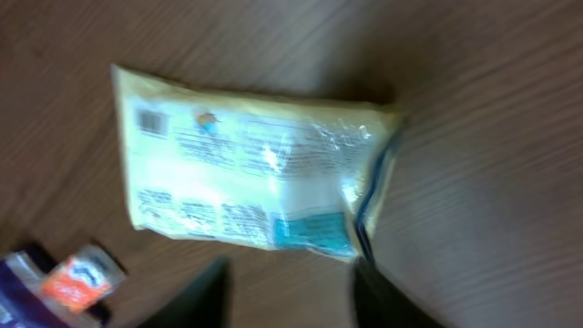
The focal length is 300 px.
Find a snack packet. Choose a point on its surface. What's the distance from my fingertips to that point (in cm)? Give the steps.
Where the fingertips would meet: pixel (288, 271), depth: about 9.5 cm
Snack packet: pixel (258, 171), depth: about 19.9 cm
Ahead = object depth - fingertip depth = 19.9 - 9.5 = 10.4 cm
Right of the fingertips: about -2.0 cm
Down from the fingertips: about -2.9 cm
Total distance = sqrt(ahead^2 + right^2 + down^2) = sqrt(10.4^2 + (-2.0)^2 + (-2.9)^2) = 11.0 cm
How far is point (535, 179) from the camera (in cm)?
20.8
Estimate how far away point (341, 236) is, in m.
0.209
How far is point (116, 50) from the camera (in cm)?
22.3
